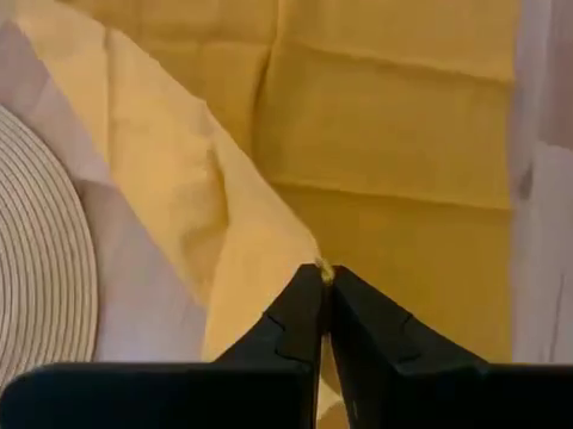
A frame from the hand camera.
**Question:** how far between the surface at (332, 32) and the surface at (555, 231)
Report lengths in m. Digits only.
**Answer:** 0.249

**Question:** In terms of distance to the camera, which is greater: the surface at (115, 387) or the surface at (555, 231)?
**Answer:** surface at (555, 231)

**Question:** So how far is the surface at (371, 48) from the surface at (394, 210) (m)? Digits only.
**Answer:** 0.141

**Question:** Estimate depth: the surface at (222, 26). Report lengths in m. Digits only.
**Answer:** 0.317

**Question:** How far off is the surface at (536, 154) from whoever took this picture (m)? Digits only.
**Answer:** 0.328

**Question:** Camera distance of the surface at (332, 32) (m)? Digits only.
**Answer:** 0.327

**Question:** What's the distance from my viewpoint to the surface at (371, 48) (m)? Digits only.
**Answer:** 0.329

